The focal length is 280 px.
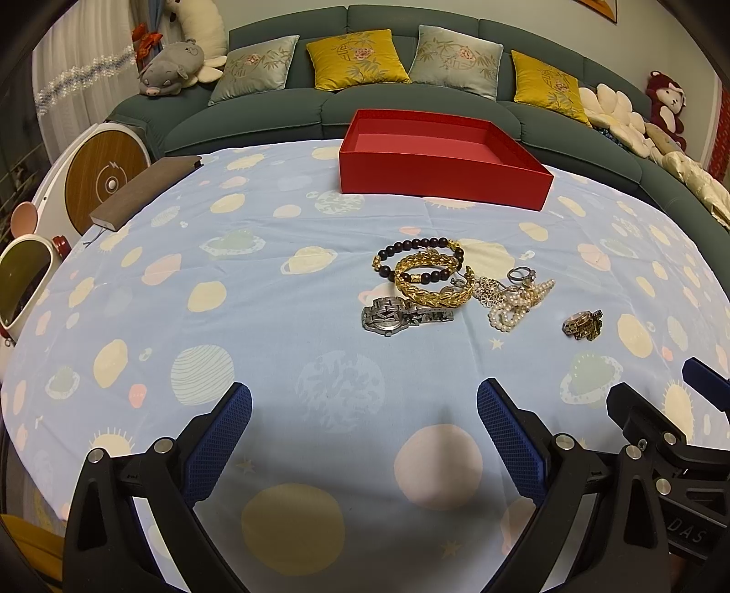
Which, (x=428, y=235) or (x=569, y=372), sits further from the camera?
(x=428, y=235)

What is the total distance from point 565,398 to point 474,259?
13.2cm

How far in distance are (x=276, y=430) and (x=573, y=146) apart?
3.977 feet

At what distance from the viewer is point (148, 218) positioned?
0.294 meters

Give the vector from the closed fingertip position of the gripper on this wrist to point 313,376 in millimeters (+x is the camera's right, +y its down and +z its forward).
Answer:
(-30, 6, 28)

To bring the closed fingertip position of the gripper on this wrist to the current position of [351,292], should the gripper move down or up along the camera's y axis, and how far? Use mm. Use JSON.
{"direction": "up", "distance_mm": 45}

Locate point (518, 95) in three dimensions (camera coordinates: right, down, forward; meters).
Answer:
(0.705, -0.983, 0.897)

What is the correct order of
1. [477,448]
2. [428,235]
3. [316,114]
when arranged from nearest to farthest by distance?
1. [477,448]
2. [428,235]
3. [316,114]

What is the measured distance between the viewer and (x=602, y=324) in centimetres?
17.6

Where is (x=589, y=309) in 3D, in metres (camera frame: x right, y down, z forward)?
(0.190, 0.003, 0.186)

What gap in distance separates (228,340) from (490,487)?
0.182 m

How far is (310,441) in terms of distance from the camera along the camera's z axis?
134 millimetres

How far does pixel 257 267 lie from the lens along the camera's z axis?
218 mm

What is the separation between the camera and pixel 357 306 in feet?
0.627

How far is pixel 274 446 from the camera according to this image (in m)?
0.131

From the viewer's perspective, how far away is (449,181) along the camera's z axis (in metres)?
0.268

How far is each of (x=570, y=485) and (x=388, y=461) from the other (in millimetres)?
97

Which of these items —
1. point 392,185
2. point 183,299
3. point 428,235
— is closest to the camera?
point 183,299

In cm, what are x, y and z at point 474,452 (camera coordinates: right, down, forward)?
(5.7, 7.7, 12.7)

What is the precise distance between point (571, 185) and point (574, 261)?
237 millimetres

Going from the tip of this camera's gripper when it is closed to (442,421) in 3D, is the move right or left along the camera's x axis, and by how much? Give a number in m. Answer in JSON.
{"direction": "right", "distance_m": 0.041}

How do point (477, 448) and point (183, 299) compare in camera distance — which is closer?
point (477, 448)

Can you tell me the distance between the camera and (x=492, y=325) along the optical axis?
179mm

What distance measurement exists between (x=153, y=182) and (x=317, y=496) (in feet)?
1.676

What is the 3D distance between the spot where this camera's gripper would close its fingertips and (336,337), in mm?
52

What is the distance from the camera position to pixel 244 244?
239mm

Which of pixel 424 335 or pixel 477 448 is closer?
pixel 477 448
